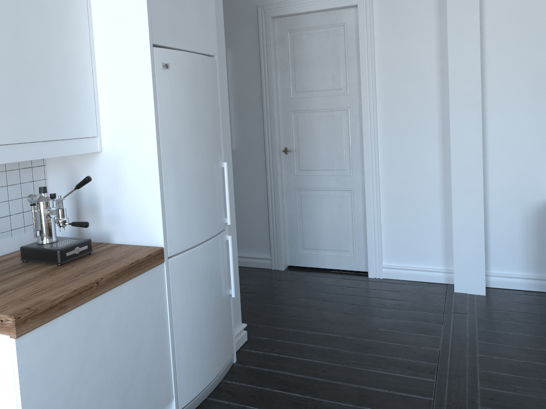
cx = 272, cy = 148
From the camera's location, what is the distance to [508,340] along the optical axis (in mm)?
2893

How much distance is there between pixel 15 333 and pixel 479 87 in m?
3.25

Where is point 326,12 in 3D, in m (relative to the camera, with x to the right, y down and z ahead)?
(0.47, -1.20, 4.13)

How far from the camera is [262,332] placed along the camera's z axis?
10.4ft

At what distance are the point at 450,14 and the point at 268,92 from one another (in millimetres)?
1664

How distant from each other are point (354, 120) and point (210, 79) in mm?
1871

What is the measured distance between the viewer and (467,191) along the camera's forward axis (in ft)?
11.7

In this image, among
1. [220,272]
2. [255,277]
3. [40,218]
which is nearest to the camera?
[40,218]

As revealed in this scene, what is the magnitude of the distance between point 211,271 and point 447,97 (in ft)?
7.79

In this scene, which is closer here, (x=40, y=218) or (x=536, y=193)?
(x=40, y=218)

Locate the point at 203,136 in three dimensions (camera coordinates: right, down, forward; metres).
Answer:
(-0.37, -0.07, 2.48)

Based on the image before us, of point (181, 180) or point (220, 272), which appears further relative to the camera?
point (220, 272)

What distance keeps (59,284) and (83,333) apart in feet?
0.65

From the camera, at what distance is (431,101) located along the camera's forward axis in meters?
3.81

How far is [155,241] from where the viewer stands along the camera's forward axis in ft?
7.20

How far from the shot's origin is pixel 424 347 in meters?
2.86

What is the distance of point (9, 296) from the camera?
1.63 m

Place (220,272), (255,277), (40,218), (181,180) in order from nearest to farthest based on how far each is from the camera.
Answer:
(40,218) < (181,180) < (220,272) < (255,277)

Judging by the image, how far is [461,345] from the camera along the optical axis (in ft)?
9.37

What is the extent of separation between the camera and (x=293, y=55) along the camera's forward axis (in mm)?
4288

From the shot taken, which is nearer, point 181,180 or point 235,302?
point 181,180

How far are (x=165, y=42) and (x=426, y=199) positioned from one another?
2.61 m

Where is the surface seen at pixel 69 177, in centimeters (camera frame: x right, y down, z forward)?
(-103, 15, 237)
